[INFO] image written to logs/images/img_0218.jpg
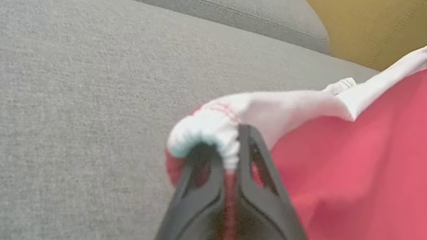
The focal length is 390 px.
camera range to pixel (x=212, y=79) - 11in.
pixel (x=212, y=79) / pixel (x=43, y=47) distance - 4in.
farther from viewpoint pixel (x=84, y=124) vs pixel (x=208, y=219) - Pixel (x=84, y=124).
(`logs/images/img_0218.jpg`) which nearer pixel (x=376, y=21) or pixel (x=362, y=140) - Pixel (x=362, y=140).
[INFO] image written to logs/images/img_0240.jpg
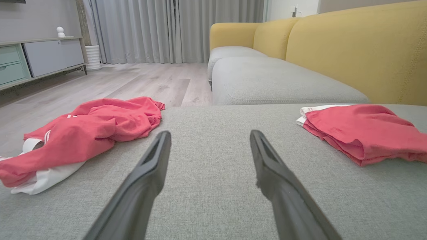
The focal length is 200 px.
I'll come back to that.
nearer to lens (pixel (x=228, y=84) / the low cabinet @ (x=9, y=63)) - Pixel (x=228, y=84).
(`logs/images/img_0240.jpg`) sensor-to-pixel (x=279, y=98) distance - 28in.
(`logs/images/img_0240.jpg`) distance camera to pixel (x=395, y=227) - 8in.
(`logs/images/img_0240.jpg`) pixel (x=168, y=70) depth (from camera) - 119in.
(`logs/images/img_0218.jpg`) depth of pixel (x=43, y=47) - 9in.
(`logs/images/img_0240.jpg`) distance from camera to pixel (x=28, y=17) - 83in.
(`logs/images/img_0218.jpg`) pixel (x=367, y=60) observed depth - 29in.
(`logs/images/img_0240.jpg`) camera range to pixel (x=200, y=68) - 128in.
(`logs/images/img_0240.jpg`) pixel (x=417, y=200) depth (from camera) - 9in.
